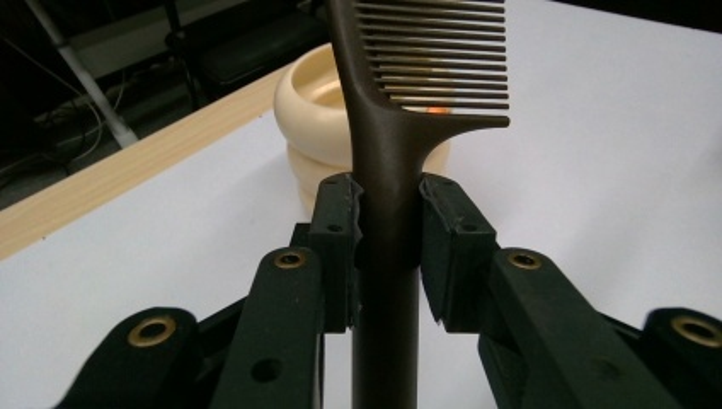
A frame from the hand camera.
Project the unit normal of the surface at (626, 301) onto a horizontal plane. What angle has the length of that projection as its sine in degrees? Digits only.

0

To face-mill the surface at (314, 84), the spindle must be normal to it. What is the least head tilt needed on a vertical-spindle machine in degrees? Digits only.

90

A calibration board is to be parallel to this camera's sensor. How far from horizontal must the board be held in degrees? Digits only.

43

